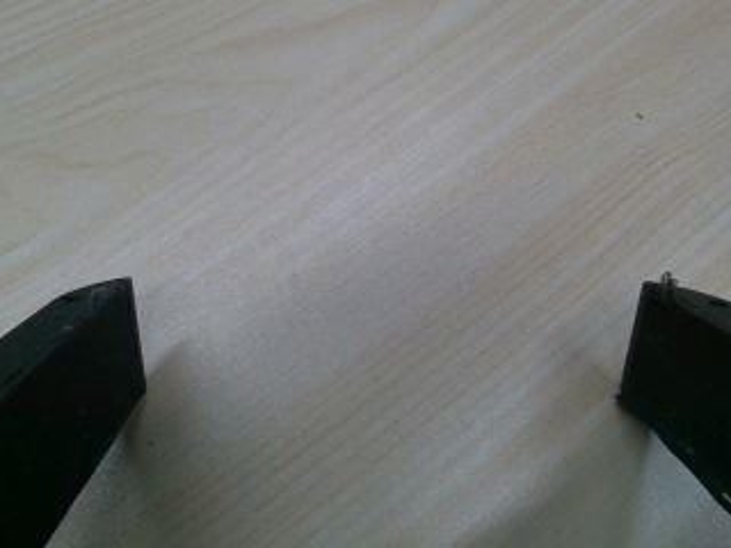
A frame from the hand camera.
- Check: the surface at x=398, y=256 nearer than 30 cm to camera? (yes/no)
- Yes
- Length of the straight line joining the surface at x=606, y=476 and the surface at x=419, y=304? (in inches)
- 1.9 in
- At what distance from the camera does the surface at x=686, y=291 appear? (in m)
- 0.082 m
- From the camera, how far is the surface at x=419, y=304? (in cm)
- 10.7 cm
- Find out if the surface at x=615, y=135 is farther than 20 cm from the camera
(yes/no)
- No
